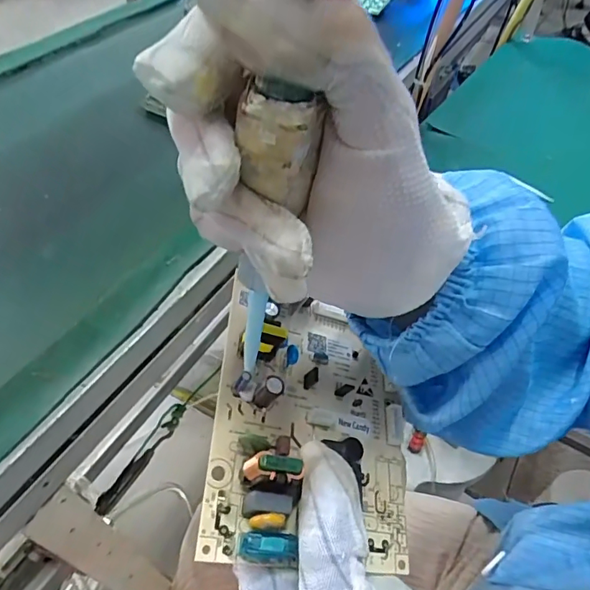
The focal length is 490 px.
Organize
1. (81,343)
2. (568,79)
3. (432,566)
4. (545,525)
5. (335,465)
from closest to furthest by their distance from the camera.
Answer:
1. (335,465)
2. (545,525)
3. (81,343)
4. (432,566)
5. (568,79)

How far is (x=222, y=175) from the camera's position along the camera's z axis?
0.14 meters

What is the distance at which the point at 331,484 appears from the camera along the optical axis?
19.2 cm

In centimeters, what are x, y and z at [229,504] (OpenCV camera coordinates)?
(-2.7, 8.7, 20.0)

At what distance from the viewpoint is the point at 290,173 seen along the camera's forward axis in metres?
0.15

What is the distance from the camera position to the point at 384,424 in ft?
0.82

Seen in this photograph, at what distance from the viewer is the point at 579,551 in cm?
23.3

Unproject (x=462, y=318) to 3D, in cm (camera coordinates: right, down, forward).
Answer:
(6.6, 0.9, 18.8)

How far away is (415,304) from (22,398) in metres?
0.28

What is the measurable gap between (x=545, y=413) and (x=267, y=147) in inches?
8.94

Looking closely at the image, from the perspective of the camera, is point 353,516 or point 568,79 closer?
point 353,516

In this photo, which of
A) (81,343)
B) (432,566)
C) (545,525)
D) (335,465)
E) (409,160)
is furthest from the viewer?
(432,566)

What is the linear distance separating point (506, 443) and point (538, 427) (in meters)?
0.02

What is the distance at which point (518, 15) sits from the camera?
2.698 ft

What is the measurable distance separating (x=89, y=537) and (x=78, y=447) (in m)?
0.12

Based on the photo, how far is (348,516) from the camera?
18.5cm

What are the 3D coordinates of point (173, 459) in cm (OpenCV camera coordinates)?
(-15.4, 21.0, 62.1)

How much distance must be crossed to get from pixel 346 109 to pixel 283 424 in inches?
5.80

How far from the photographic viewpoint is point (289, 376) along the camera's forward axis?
24.5cm

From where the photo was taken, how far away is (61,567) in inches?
16.00

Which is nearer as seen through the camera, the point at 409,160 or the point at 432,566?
the point at 409,160

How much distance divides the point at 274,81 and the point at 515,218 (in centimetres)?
10.7

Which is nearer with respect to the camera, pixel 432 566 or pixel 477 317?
pixel 477 317
